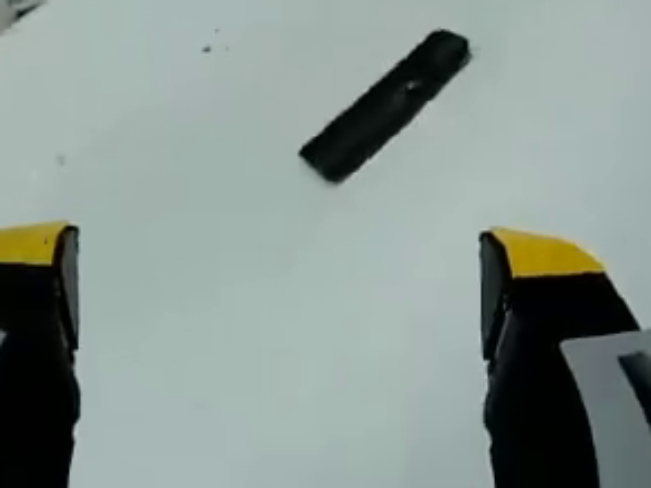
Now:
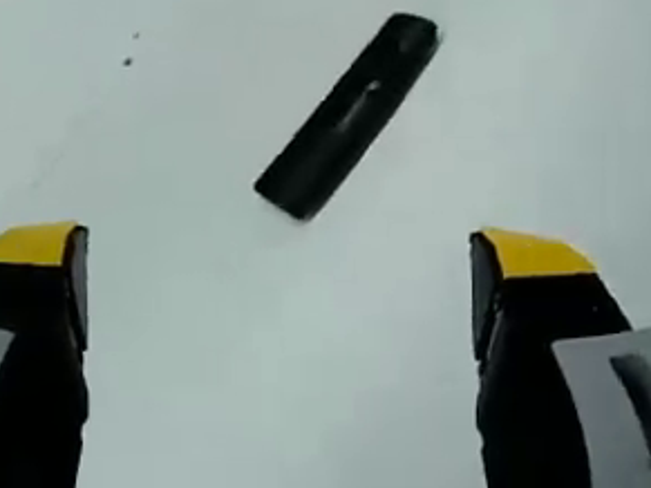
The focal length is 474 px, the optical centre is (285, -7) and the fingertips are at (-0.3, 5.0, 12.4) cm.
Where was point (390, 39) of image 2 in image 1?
[429, 50]
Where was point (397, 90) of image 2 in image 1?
[429, 90]
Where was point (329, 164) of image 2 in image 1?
[366, 141]
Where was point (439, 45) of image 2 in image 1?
[471, 59]
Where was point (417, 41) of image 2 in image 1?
[452, 53]
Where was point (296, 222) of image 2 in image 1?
[330, 185]
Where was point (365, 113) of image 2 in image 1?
[401, 104]
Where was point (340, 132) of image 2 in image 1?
[378, 117]
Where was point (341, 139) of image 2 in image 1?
[378, 122]
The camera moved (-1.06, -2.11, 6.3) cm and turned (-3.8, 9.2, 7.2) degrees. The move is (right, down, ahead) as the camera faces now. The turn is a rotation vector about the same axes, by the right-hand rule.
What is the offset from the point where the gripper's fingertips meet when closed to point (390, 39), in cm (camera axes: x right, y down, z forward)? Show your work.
In image 1: (429, 50)
Lens distortion: too large to triangulate
Depth ≈ 30.2 cm
Right of the camera = (x − centre x) × depth / focal length = (390 − 285) × 30.2 / 474 = 6.7 cm
Down from the camera = (y − centre y) × depth / focal length = (39 − (-7)) × 30.2 / 474 = 2.9 cm
Offset = (right, down, depth) − fingertips = (6.7, 2.9, 30.2) − (-0.3, 5.0, 12.4) = (7.0, -2.1, 17.8) cm
Between the fingers? no
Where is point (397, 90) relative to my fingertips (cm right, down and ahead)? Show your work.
In image 1: (429, 90)
Lens distortion: small
With the camera's turn undone = (429, 90) rotated by (3.8, -9.2, -7.2) degrees = (357, 42)
Disparity in y = 42 − 90 = -48 px
Pixels from centre = 42 − (-7) = 49 px
Depth = (focal length × move down − pixels from centre × move ahead) / disparity = (474 × (-2.11) − 49 × 6.3) / (-48) = (-1000.14 − 308.7) / (-48) = -1308.84 / (-48) = 27.3 cm
Right of the camera ≈ 6.7 cm
Down from the camera ≈ 5.8 cm
Offset = (right, down, depth) − fingertips = (6.7, 5.8, 27.3) − (-0.3, 5.0, 12.4) = (7.0, 0.8, 14.9) cm
Between the fingers? no
